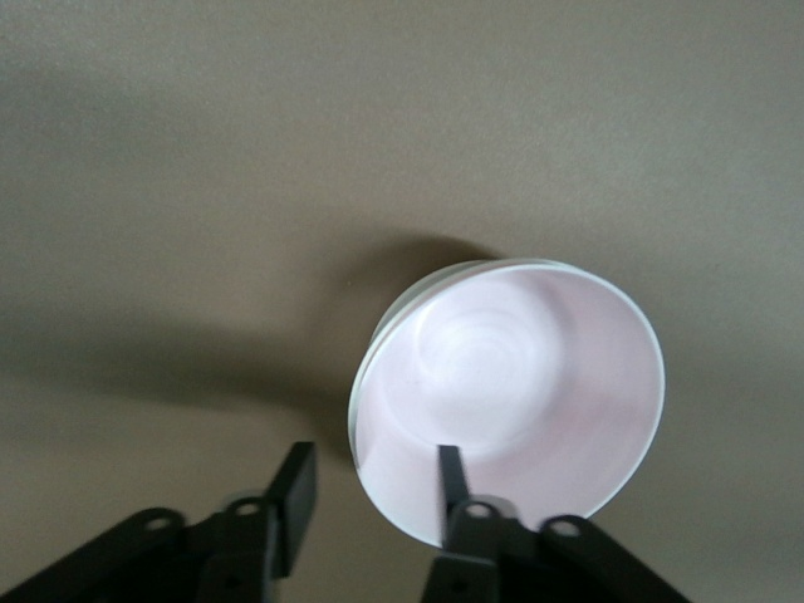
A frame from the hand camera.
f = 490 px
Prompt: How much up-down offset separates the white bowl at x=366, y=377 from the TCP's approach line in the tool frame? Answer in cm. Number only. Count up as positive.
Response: +4.0

